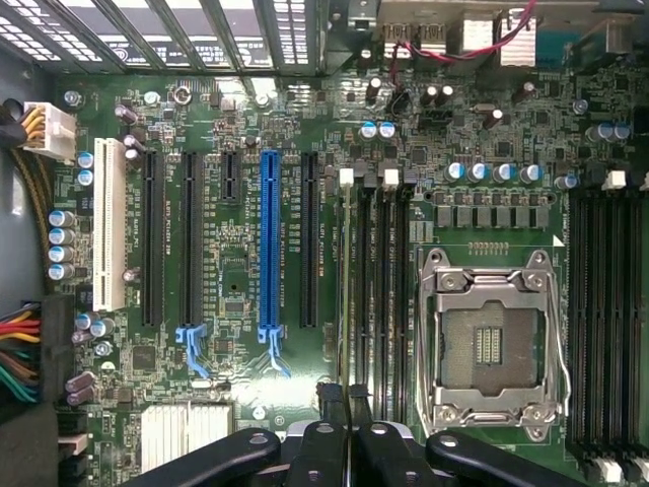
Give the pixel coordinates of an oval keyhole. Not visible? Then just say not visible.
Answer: not visible
Give a pixel on a socket, and its distance along the optical axis in centimetres. Not visible? Then just say not visible.
Answer: column 493, row 340, 21 centimeters
what is distance of the spot at pixel column 251, row 38 to the camera
I need it in centimetres. Just the number.
Answer: 18
